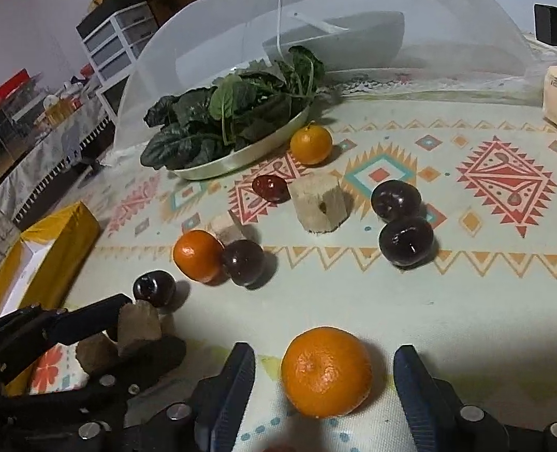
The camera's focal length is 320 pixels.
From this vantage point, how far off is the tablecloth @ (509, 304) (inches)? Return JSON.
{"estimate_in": 4.6}

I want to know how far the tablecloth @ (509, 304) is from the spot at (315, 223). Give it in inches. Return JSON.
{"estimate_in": 4.7}

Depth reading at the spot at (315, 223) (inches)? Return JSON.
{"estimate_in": 7.6}

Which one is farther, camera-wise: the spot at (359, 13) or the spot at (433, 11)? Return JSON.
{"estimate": "spot at (359, 13)"}

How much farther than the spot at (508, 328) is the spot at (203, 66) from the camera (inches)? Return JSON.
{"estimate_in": 15.4}

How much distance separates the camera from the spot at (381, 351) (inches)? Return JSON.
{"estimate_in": 5.0}

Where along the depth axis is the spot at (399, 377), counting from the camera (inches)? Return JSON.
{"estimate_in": 3.8}

